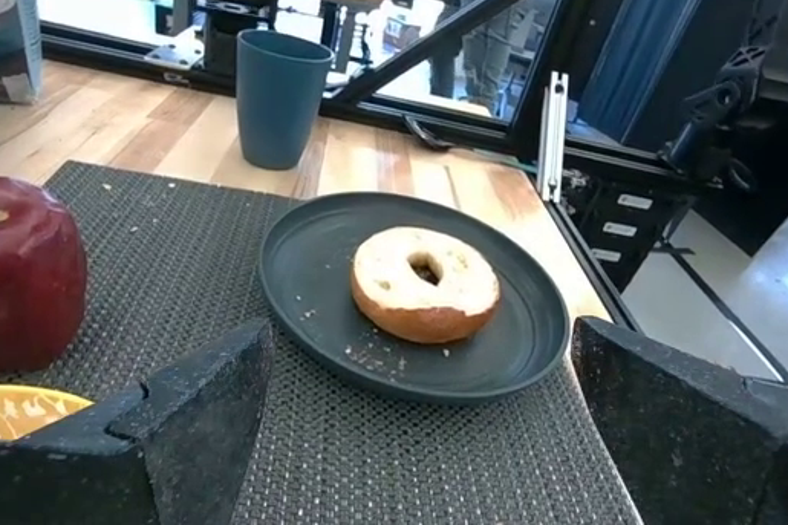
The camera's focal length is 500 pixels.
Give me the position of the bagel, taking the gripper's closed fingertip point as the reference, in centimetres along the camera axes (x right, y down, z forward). (2.0, 1.2, 16.8)
